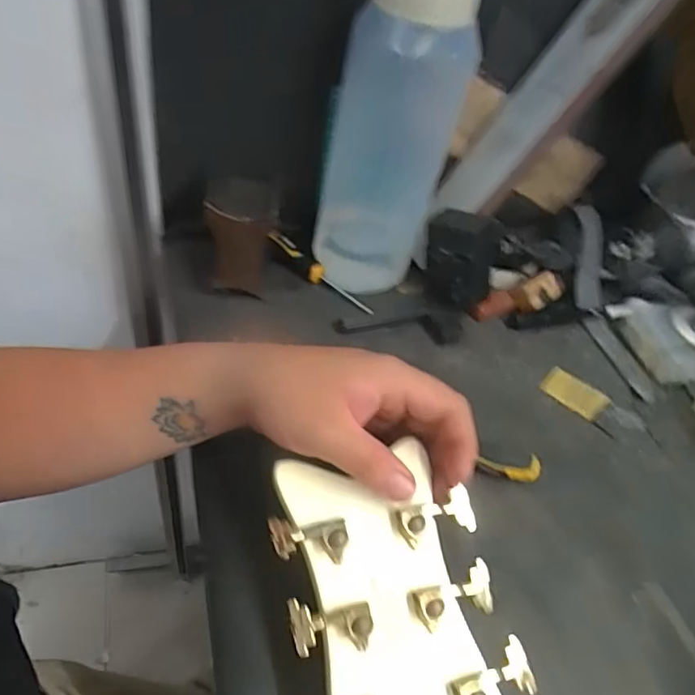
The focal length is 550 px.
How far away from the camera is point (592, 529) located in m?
0.411

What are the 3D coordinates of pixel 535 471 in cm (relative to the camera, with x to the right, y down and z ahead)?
(13.8, 9.4, 41.3)

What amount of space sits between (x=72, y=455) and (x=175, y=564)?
0.766 m

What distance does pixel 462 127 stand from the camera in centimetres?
54.6

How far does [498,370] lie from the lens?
19.88 inches

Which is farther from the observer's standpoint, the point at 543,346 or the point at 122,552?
the point at 122,552

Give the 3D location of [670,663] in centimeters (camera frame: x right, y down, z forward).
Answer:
(20.8, 20.7, 35.5)

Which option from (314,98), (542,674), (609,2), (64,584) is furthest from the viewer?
(64,584)

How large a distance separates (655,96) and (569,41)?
0.119 m

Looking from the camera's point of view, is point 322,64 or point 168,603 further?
point 168,603

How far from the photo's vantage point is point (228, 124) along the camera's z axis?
55.0 cm

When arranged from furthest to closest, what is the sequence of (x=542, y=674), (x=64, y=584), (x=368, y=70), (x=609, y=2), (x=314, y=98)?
(x=64, y=584) → (x=314, y=98) → (x=609, y=2) → (x=368, y=70) → (x=542, y=674)

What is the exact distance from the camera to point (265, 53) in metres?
0.457

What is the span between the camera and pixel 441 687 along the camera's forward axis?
27.3 cm

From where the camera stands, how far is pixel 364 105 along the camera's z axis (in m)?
0.450

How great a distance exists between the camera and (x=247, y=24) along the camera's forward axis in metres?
0.416

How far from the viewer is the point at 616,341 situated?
1.850ft

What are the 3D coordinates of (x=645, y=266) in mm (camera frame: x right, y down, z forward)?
(305, -79, 621)

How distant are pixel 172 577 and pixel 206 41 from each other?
92.7cm

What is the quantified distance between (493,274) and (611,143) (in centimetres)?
16.1

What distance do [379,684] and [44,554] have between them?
953 millimetres

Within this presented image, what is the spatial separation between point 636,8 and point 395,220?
22.3 centimetres

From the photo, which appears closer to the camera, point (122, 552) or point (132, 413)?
point (132, 413)
